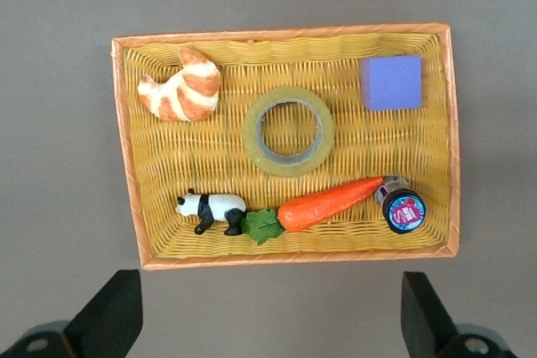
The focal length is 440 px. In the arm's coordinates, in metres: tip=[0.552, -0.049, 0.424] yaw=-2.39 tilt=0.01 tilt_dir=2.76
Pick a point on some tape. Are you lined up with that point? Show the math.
Tape: at (277, 165)
Where the gripper would land: (290, 146)
Error right in the image ≈ -0.016 m
Error up in the image ≈ -0.017 m
Image right, in the arm's axes = (cos(yaw), sin(yaw)) = (cos(-2.39), sin(-2.39)) = (-0.731, -0.683)
Image up, in the arm's axes = (-sin(yaw), cos(yaw)) = (0.683, -0.731)
Move = error right · image right + error up · image up = -0.016 · (-0.731, -0.683) + (-0.017) · (0.683, -0.731) = (0.000, 0.023) m
New position = tip + move = (0.552, -0.049) + (0.000, 0.023) = (0.552, -0.026) m
Length of the move = √(0.000² + 0.023²) = 0.023 m
Lined up (within 0.02 m)? 0.023 ≥ 0.02, so no
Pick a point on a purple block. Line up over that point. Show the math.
Purple block: at (391, 86)
Where the gripper would land: (290, 146)
Error right in the image ≈ 0.120 m
Error up in the image ≈ 0.077 m
Image right, in the arm's axes = (cos(yaw), sin(yaw)) = (cos(-2.39), sin(-2.39)) = (-0.731, -0.683)
Image up, in the arm's axes = (-sin(yaw), cos(yaw)) = (0.683, -0.731)
Move = error right · image right + error up · image up = 0.120 · (-0.731, -0.683) + 0.077 · (0.683, -0.731) = (-0.035, -0.138) m
New position = tip + move = (0.552, -0.049) + (-0.035, -0.138) = (0.517, -0.187) m
Length of the move = √((-0.035)² + (-0.138)²) = 0.142 m
Lined up before moving (within 0.02 m)? 0.142 ≥ 0.02, so no
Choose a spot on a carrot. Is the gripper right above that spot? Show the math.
Carrot: at (302, 212)
Where the gripper would land: (290, 146)
Error right in the image ≈ 0.014 m
Error up in the image ≈ -0.080 m
Image right, in the arm's axes = (cos(yaw), sin(yaw)) = (cos(-2.39), sin(-2.39)) = (-0.731, -0.683)
Image up, in the arm's axes = (-sin(yaw), cos(yaw)) = (0.683, -0.731)
Move = error right · image right + error up · image up = 0.014 · (-0.731, -0.683) + (-0.080) · (0.683, -0.731) = (-0.065, 0.049) m
New position = tip + move = (0.552, -0.049) + (-0.065, 0.049) = (0.487, 0.000) m
Length of the move = √((-0.065)² + 0.049²) = 0.081 m
Lined up (within 0.02 m)? 0.081 ≥ 0.02, so no
